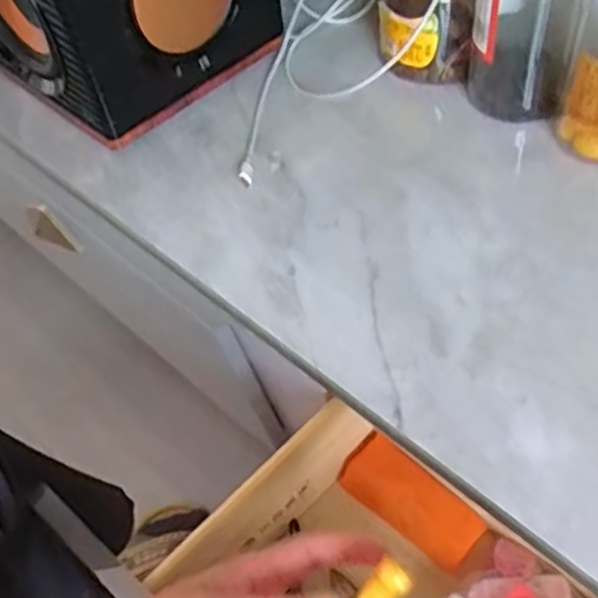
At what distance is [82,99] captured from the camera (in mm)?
599

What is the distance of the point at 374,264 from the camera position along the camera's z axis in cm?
52.7

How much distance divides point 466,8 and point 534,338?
292 mm

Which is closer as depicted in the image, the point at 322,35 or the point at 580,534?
the point at 580,534

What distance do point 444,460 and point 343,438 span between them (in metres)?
0.165

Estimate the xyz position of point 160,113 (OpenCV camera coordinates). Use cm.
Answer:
(-11.3, -15.2, 62.4)

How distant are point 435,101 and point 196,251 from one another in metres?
0.257

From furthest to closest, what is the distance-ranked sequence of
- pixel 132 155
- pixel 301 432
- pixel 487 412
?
1. pixel 132 155
2. pixel 301 432
3. pixel 487 412

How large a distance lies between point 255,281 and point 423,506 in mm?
228

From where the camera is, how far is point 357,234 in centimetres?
54.4

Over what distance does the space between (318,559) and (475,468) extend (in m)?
0.115

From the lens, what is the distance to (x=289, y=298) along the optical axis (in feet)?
1.703

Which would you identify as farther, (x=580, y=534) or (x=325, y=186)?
(x=325, y=186)

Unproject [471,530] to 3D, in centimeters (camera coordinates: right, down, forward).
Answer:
(13.7, 18.4, 55.9)

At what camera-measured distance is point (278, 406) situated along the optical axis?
2.269 feet

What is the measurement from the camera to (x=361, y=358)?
1.569ft

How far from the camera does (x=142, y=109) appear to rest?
24.21 inches

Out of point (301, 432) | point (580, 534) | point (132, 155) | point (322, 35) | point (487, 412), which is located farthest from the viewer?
point (322, 35)

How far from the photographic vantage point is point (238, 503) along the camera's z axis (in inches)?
20.25

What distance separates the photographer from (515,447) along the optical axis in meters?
0.431

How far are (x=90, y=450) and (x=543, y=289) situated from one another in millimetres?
795

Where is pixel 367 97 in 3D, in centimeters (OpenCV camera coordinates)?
(6.1, -17.5, 64.3)
